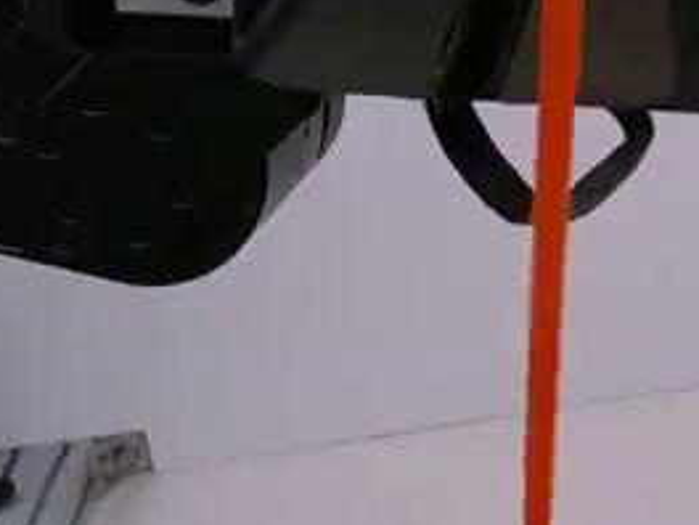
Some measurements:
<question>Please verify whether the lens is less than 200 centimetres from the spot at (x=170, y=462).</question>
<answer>yes</answer>
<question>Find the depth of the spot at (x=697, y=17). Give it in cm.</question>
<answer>~11.4 centimetres</answer>
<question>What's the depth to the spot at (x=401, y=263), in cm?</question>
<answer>~82.8 centimetres</answer>
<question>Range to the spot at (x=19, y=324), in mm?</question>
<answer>~841 millimetres</answer>
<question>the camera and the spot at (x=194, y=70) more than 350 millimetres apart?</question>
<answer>no</answer>
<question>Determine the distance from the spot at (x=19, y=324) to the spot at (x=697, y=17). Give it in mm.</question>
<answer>~784 millimetres</answer>
